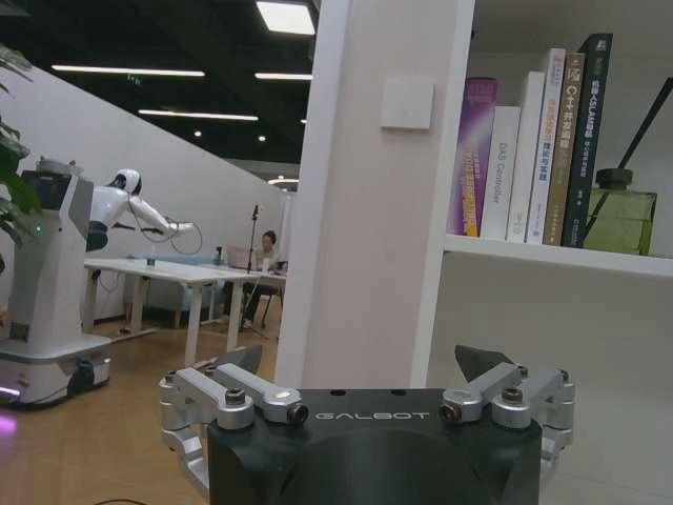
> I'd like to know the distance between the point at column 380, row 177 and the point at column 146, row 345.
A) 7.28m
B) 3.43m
B
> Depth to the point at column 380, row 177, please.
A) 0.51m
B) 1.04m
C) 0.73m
C
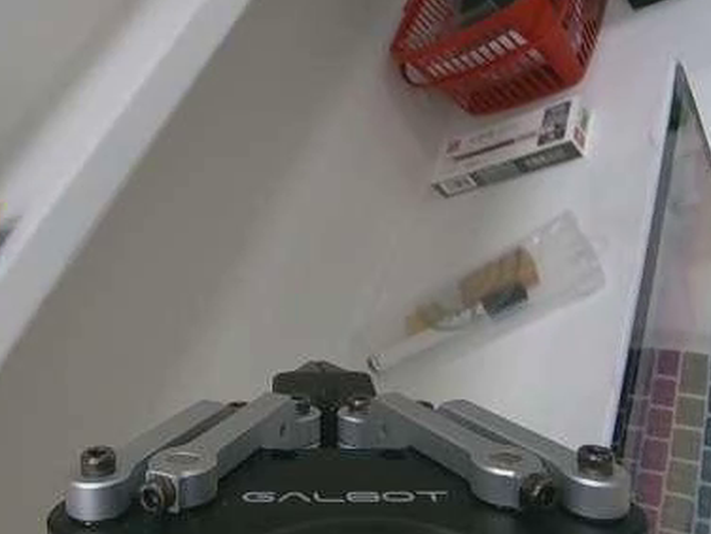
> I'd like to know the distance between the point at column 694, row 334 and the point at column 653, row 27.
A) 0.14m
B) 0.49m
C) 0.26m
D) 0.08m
B
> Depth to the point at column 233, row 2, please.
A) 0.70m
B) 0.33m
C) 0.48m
B
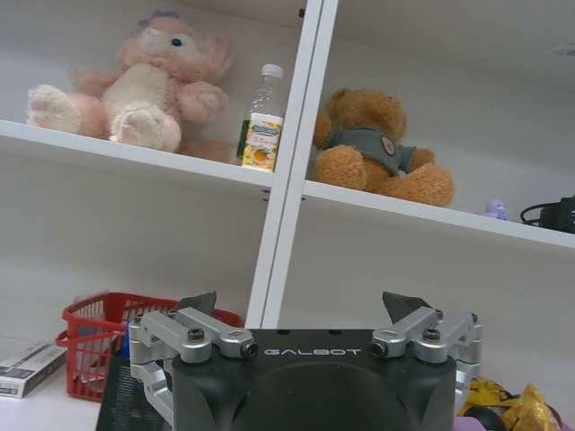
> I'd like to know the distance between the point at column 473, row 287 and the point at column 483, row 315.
0.06m.
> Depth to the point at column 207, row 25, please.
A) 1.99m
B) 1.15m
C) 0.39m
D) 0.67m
D
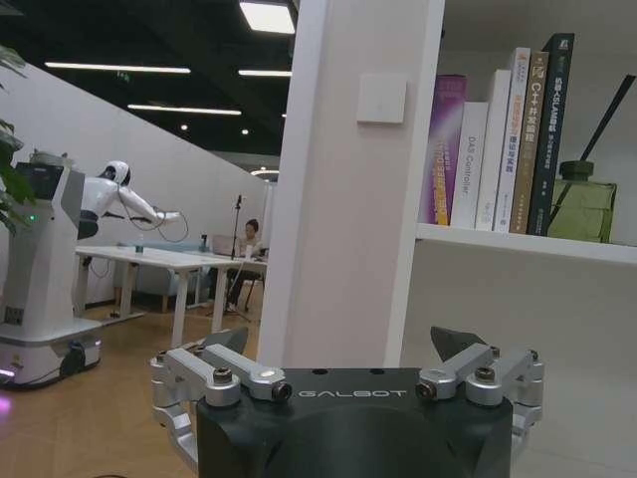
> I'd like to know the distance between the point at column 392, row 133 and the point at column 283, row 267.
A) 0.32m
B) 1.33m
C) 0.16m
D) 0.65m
A
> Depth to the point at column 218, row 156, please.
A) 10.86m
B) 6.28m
B
